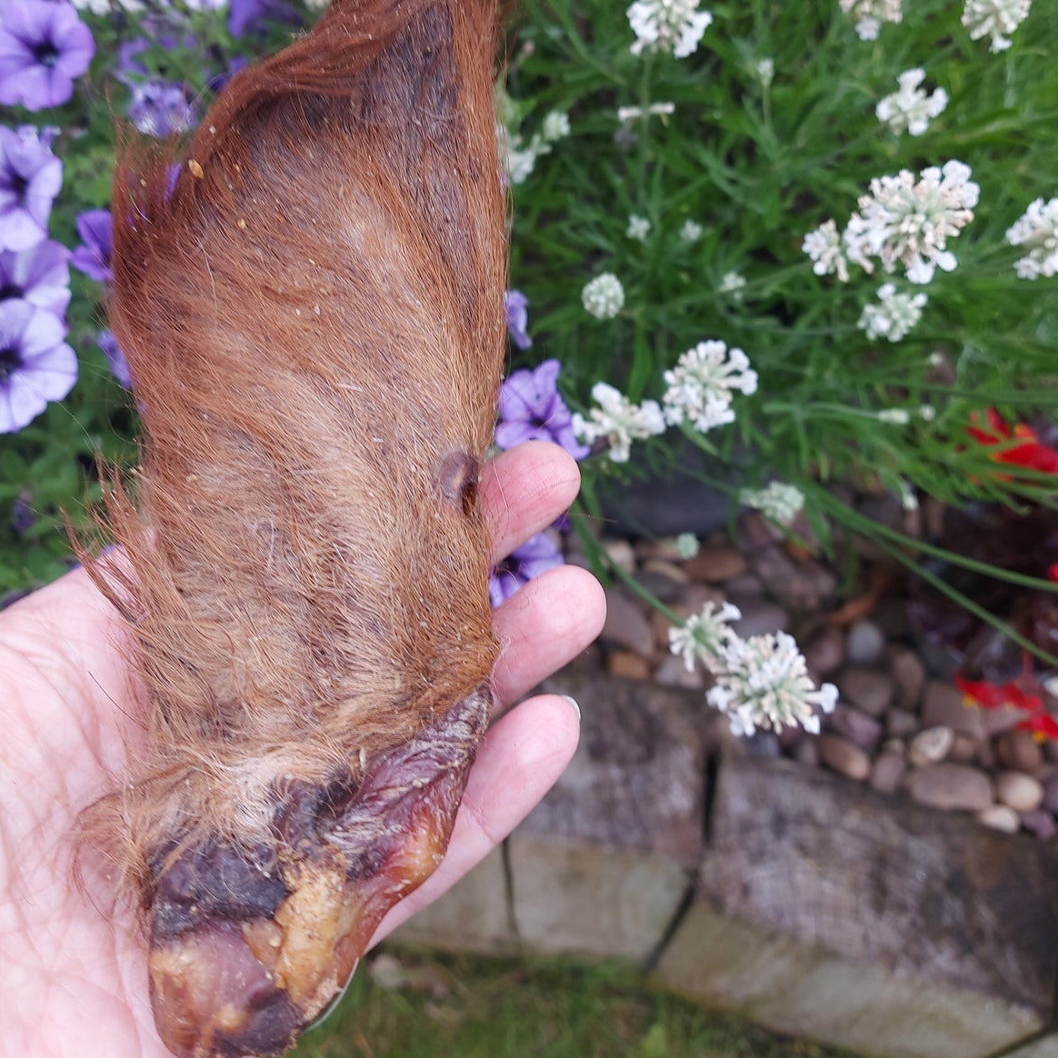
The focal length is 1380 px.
Of the red flower @ (1017, 445) and the purple petunia flower @ (4, 364), the lower depth value goes to the purple petunia flower.
Tip to tip, the pebble @ (950, 788) measures about 0.038 m.
Between the red flower @ (1017, 445) and the pebble @ (950, 788), the distance is 0.172 m.
The pebble @ (950, 788) sits 0.627 m from the camera.
